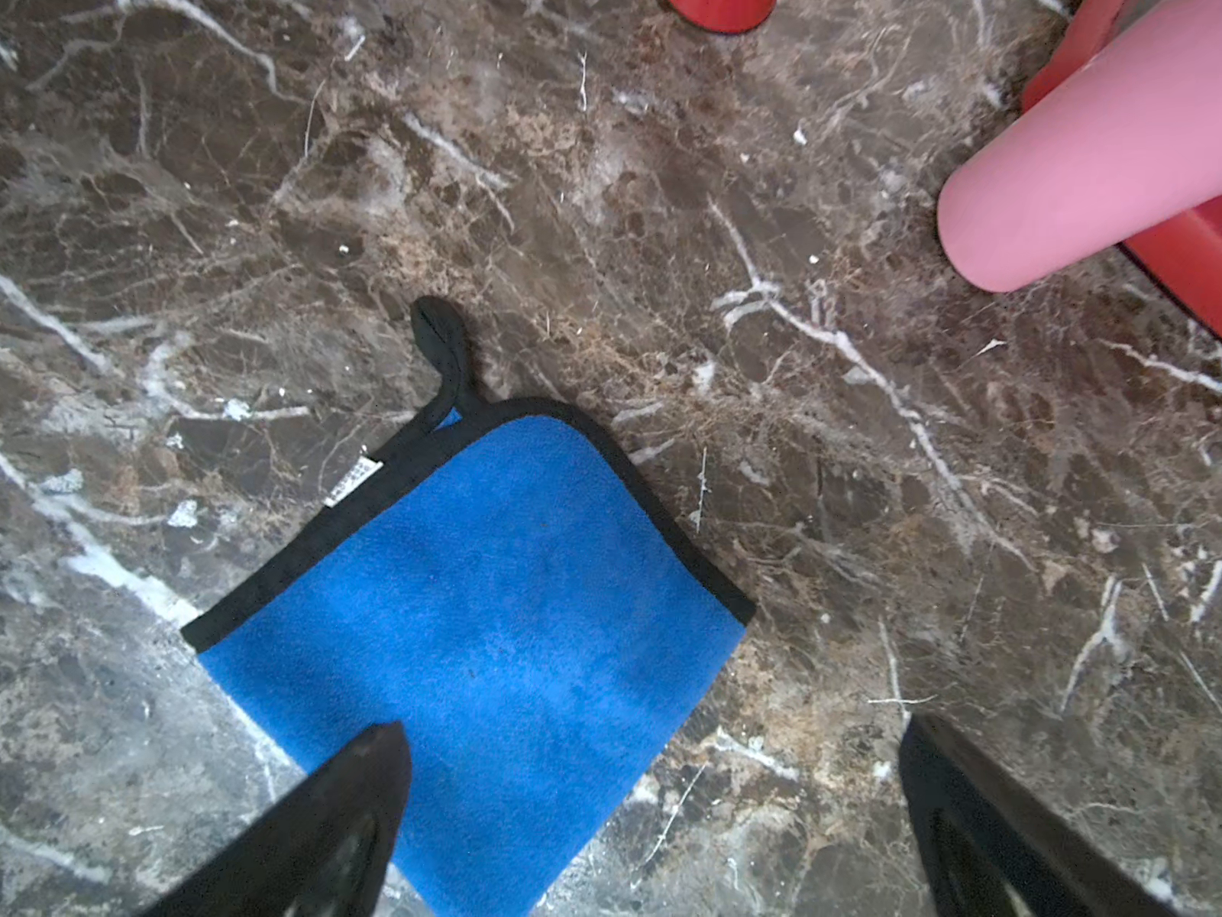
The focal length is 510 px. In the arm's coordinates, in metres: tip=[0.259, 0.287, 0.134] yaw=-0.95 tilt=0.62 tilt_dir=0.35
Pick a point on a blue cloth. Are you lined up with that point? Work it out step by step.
Blue cloth: at (479, 620)
Where the gripper would land if lowered straight down: (605, 631)
Offset right in the image ≈ -0.048 m
Offset up in the image ≈ 0.005 m
Image right, in the arm's axes = (cos(yaw), sin(yaw)) = (cos(-0.95), sin(-0.95)) = (0.582, -0.813)
Image up, in the arm's axes = (-sin(yaw), cos(yaw)) = (0.813, 0.582)
Move = offset right * image right + offset up * image up = -0.048 * (0.582, -0.813) + 0.005 * (0.813, 0.582) = (-0.024, 0.042) m
New position = tip + move = (0.259, 0.287) + (-0.024, 0.042) = (0.235, 0.329) m
Distance to move = sqrt((-0.024)^2 + 0.042^2) = 0.048 m
Lined up (within 0.02 m)? 0.048 >= 0.02, so no
